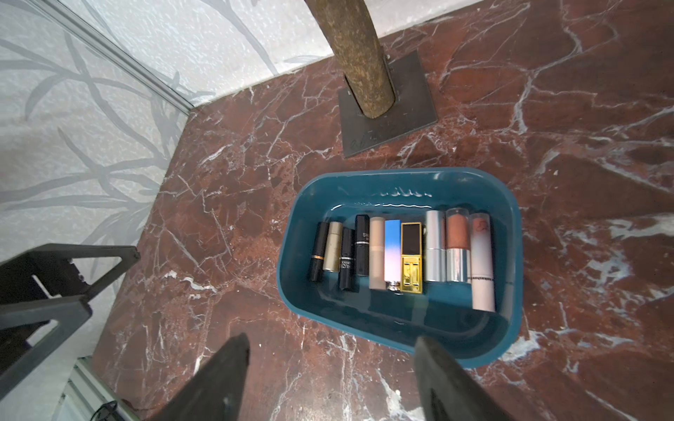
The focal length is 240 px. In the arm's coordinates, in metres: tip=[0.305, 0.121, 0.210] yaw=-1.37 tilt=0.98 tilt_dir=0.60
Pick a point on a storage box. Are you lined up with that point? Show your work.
Storage box: pixel (401, 195)
Where the gripper would land if lowered vertically: (423, 331)
Offset right in the picture ~ -0.003 m
Offset up in the picture ~ 0.147 m
Picture right, in the arm's axes = (cos(yaw), sin(yaw)) = (cos(-1.37), sin(-1.37)) = (0.199, -0.980)
Picture up, in the arm's axes = (-sin(yaw), cos(yaw)) = (0.980, 0.199)
Move = offset right * picture right + offset up * picture up = -0.003 * (0.199, -0.980) + 0.147 * (0.980, 0.199) = (0.143, 0.032) m
Goal = tip + move = (0.305, 0.121) + (0.143, 0.032) = (0.448, 0.153) m
Distance to move = sqrt(0.143**2 + 0.032**2) = 0.147 m
Lined up (within 0.02 m)? 0.147 >= 0.02, so no
